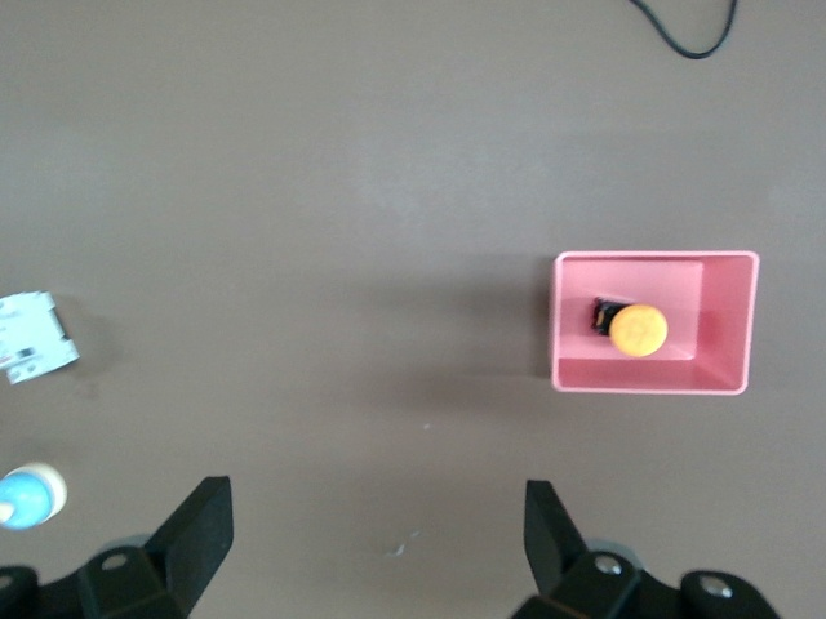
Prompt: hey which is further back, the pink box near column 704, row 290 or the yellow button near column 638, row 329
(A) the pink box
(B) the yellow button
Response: A

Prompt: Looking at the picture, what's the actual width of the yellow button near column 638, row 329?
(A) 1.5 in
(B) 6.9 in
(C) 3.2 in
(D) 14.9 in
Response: A

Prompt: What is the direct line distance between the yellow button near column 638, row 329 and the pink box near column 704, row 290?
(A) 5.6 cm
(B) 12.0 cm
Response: B

